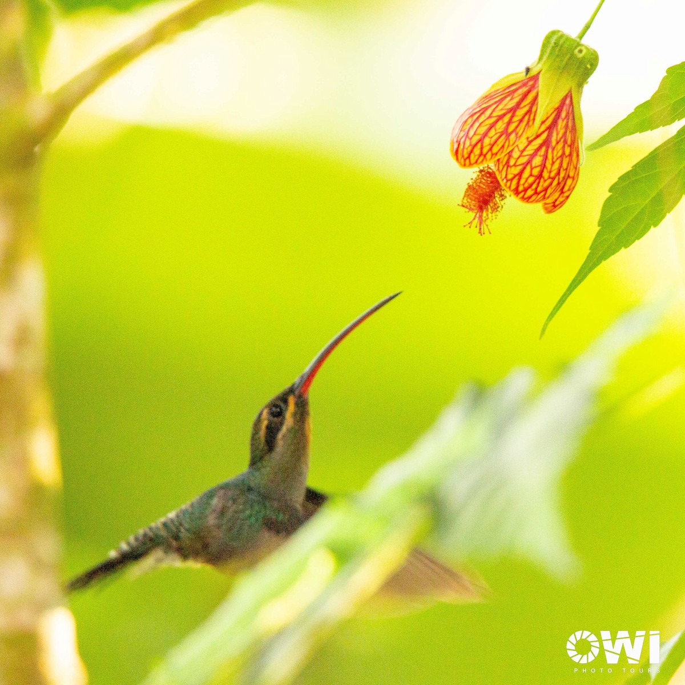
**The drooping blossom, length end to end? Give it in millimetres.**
45

